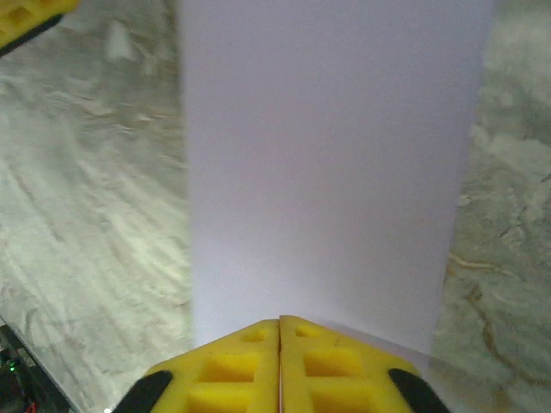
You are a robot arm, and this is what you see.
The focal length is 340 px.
<question>distance from camera to the surface at (5,198)?</question>
<answer>32.9 cm.</answer>
<question>How far away does the surface at (306,28) sit from the point where this was shot?</question>
<answer>9.5 cm.</answer>
<question>Does the surface at (81,251) appear deeper in the image than the surface at (194,367)? Answer yes or no.</question>
<answer>Yes.</answer>
<question>Which is nearer in depth, the surface at (85,298) or the surface at (476,95)?</question>
<answer>The surface at (476,95).</answer>
<question>Range to the surface at (523,136)?</question>
<answer>6.9 cm.</answer>
<question>What is the Euclidean distance between the surface at (81,251) and the surface at (476,95)?</question>
<answer>24.6 cm.</answer>
